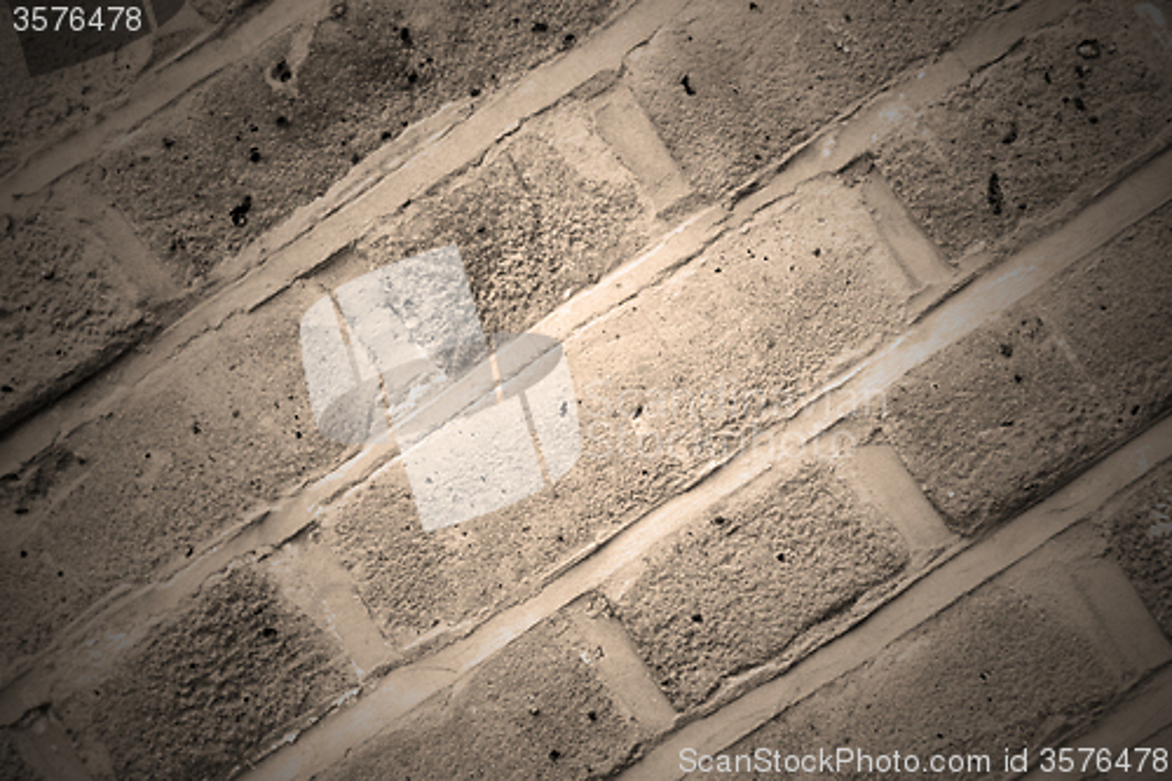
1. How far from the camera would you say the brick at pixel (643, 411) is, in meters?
0.27 meters.
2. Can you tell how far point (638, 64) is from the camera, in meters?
0.27 meters.
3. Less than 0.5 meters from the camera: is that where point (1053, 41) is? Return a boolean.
True
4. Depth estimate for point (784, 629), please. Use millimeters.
270 millimeters.
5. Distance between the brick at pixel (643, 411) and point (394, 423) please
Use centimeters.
9 centimeters.
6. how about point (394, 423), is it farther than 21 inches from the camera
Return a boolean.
False
